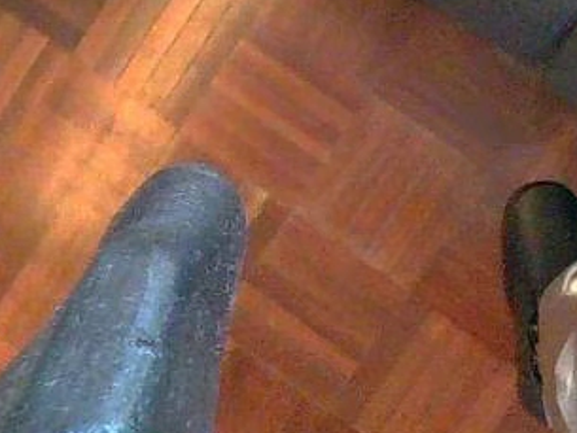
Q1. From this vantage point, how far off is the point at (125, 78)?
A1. It's roughly 0.718 metres from the lens.

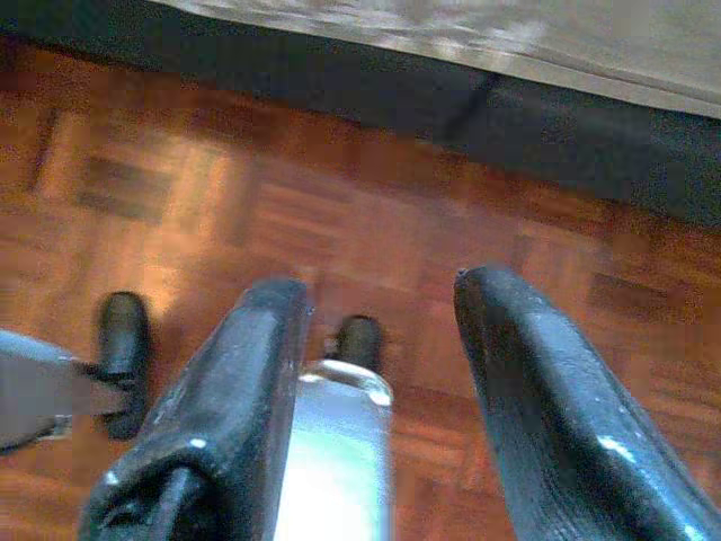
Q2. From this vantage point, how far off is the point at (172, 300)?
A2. It's roughly 0.674 metres from the lens.

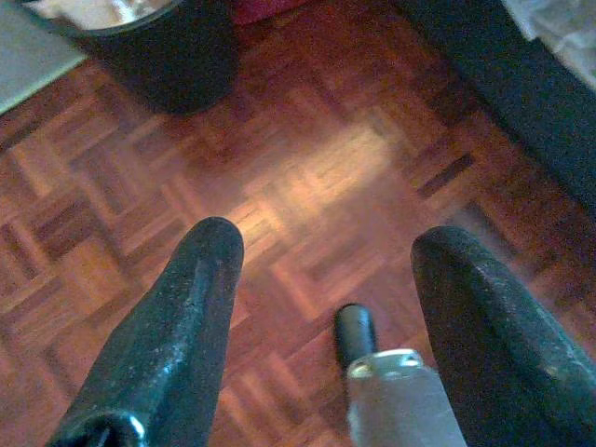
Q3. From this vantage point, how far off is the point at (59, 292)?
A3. It's roughly 0.682 metres from the lens.

